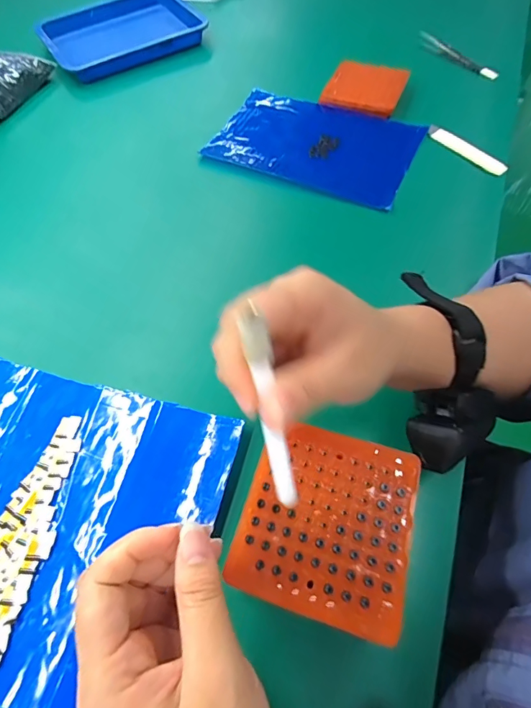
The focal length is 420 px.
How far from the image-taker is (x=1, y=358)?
0.349 metres

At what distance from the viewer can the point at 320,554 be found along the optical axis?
0.689 ft

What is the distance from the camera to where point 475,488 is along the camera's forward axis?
0.297m

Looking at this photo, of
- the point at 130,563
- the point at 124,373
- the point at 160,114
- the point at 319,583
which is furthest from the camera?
the point at 160,114

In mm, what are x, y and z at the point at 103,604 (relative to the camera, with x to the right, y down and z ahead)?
(-61, 94, 161)

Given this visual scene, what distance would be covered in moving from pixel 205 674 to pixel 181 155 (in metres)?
0.484

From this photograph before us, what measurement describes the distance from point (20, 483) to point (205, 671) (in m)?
0.210

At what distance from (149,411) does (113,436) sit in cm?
3.1

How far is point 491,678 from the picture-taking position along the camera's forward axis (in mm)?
214

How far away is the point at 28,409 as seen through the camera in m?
0.327

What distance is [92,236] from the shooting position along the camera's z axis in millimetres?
414

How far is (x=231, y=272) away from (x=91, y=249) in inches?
5.50

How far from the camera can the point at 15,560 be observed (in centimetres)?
27.3

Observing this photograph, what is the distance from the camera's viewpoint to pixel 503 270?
356 mm

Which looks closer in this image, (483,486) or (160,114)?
(483,486)

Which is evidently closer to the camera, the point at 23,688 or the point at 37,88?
the point at 23,688

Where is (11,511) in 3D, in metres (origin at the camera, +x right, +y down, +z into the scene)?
(-0.173, 0.107, 0.289)

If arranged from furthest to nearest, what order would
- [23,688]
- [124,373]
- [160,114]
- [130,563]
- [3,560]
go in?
[160,114] → [124,373] → [3,560] → [23,688] → [130,563]

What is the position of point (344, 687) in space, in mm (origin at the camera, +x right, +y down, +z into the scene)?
(44, 188, 244)

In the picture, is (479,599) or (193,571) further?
(479,599)

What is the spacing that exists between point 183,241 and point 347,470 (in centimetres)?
28.4

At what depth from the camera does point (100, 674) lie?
0.150 m

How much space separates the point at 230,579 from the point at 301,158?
427mm
